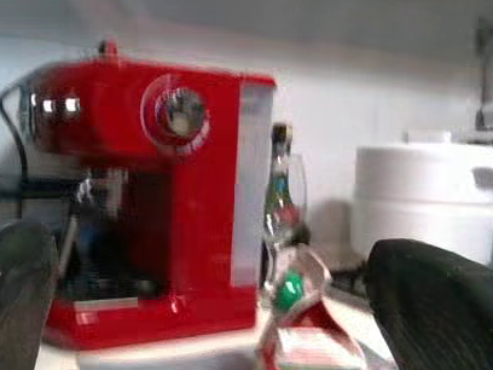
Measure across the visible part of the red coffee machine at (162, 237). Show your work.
Actual size ≈ 27.2 cm
Opposite edges: (143, 62), (173, 338)
Size in pixels = √((173 - 143)² + (338 - 62)²) = 278 px
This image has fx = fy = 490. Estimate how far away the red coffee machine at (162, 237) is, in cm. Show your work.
Distance from the camera = focal length · actual size / size in pixels = 490 · 27.2 / 278 = 47.9 cm
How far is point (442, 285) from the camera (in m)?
0.076
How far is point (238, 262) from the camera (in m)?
0.529
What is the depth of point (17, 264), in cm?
7.9
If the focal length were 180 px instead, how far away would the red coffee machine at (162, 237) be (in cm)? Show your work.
Distance from the camera = focal length · actual size / size in pixels = 180 · 27.2 / 278 = 17.6 cm
